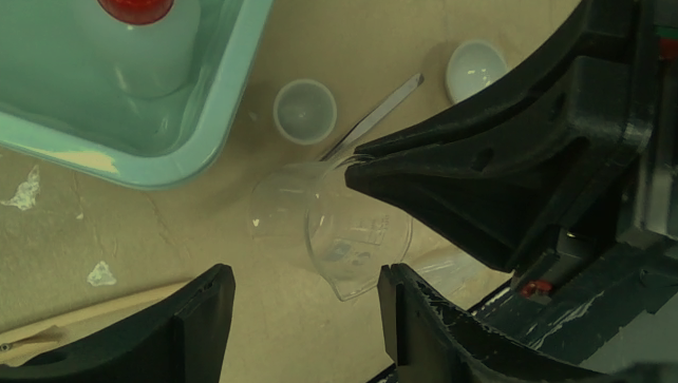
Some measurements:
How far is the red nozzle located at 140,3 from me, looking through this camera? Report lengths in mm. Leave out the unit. 186
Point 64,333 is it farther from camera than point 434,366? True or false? true
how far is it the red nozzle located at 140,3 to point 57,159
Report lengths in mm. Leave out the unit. 72
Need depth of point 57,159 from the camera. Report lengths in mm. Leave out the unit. 167
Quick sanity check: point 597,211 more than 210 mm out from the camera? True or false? false
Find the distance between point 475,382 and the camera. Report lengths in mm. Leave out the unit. 62
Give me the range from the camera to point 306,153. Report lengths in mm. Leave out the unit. 351
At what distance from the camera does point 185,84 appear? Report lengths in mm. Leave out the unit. 313
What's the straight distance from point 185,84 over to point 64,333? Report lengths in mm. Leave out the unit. 183
